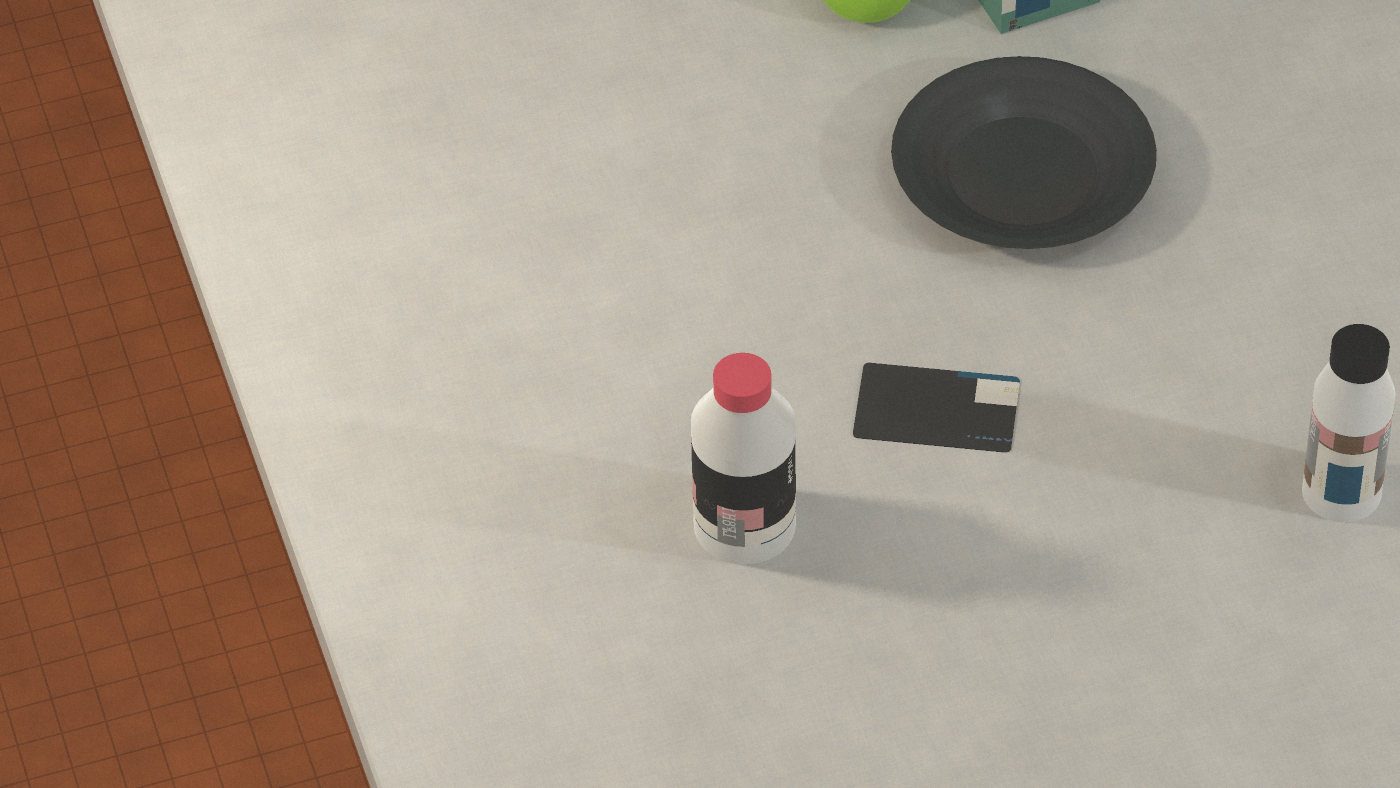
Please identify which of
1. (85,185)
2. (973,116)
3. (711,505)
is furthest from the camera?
(85,185)

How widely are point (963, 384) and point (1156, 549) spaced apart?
152mm

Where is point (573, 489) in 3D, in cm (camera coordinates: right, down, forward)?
(-6.8, 5.1, 261.7)

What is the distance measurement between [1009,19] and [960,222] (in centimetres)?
16.7

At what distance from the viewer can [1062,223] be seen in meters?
2.725

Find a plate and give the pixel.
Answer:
[1024,152]

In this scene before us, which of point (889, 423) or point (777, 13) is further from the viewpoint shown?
point (777, 13)

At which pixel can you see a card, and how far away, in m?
[936, 407], 2.649 m

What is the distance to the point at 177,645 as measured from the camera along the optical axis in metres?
3.618

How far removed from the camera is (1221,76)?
2809 mm

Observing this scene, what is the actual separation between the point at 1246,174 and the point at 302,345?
0.542 m

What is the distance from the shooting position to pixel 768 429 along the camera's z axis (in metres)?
2.515

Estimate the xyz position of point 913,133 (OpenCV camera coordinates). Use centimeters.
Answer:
(12.1, -14.7, 276.1)

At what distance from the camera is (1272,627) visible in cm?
254.7

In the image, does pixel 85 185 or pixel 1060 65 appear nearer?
pixel 1060 65

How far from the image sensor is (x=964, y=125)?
2778 mm

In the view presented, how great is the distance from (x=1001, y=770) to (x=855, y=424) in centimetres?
24.2

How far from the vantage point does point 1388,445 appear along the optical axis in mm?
2568

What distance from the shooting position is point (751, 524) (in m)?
2.556
